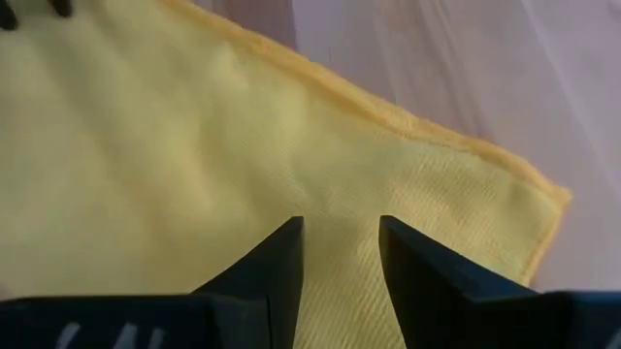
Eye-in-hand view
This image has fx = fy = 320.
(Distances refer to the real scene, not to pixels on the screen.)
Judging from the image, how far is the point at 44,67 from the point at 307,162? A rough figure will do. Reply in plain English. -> It's about 13 centimeters.
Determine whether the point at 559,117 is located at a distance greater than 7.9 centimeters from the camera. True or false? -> true
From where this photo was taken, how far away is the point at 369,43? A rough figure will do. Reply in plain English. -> The camera is 17 centimeters from the point at 369,43.
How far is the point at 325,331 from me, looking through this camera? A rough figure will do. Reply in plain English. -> The camera is 11 centimeters from the point at 325,331.
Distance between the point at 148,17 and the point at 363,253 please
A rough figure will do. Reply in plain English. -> Best guess: 16 centimeters.
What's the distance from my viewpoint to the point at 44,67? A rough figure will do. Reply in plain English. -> Estimated at 15 centimeters.
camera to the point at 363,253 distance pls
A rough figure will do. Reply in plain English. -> That's 12 centimeters.
